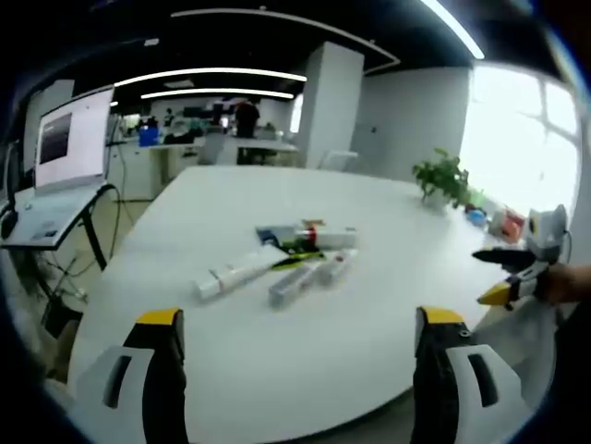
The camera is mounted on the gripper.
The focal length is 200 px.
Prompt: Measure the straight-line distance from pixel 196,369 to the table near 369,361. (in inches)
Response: About 8.8 in

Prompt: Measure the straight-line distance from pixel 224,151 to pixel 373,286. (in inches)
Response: About 88.9 in

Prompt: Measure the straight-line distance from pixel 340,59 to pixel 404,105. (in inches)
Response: About 50.0 in

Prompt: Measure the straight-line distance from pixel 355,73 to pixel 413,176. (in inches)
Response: About 75.0 in

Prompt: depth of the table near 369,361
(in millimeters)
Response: About 204 mm

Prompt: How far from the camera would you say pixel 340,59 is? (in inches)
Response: About 89.2 in

